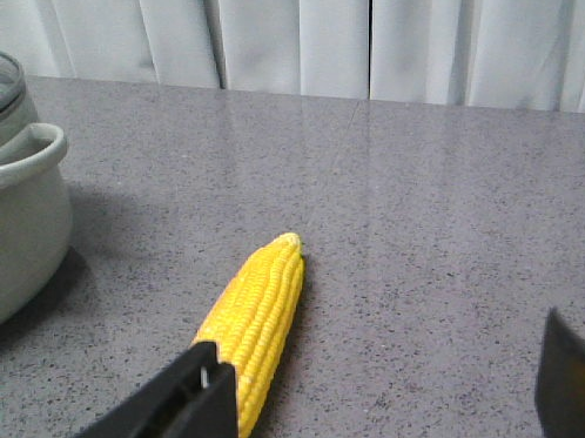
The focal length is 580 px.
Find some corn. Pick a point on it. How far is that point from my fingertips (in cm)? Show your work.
Where the fingertips would meet: at (387, 377), depth ~ 11.7 cm
Corn: at (249, 321), depth ~ 33.0 cm
Forward = object depth - fingertip depth = 33.0 - 11.7 = 21.3 cm
Right of the fingertips ~ -7.3 cm
Down from the fingertips ~ 2.6 cm
Distance = sqrt(forward**2 + right**2 + down**2) = sqrt(21.3**2 + (-7.3)**2 + 2.6**2) = 22.7 cm
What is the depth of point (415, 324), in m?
0.40
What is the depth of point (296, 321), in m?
0.40
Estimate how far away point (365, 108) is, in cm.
73.2
